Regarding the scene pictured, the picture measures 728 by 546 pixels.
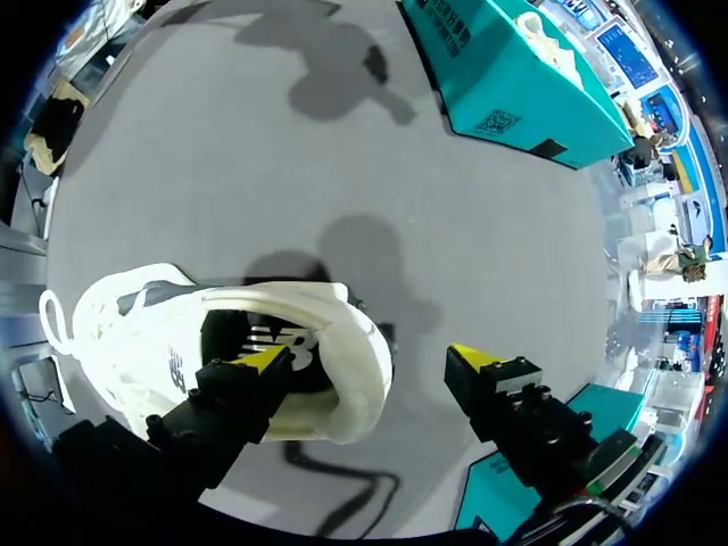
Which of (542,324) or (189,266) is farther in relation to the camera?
(542,324)

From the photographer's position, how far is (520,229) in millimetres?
238

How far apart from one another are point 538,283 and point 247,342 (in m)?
0.301

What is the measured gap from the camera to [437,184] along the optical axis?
219 mm

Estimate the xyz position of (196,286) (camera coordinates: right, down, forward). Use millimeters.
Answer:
(-141, 20, 160)

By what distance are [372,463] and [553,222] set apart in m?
0.363

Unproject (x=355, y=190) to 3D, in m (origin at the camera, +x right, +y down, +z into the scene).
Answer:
(-0.012, -0.061, 0.201)

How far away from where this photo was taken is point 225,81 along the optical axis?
7.13 inches

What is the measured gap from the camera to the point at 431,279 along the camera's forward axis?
8.19 inches

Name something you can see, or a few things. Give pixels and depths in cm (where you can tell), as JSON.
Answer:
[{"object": "tongue", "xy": [180, 342], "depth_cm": 8.0}, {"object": "heel collar", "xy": [370, 342]}]

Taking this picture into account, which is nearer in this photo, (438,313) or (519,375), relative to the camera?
(519,375)

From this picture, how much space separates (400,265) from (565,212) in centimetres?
28.4

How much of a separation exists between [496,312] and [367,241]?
0.150 meters

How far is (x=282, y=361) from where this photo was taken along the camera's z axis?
94mm

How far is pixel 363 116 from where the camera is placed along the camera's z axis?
210 millimetres

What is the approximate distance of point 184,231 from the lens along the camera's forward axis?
0.544ft

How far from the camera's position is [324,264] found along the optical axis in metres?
0.190

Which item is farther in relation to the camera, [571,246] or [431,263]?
[571,246]
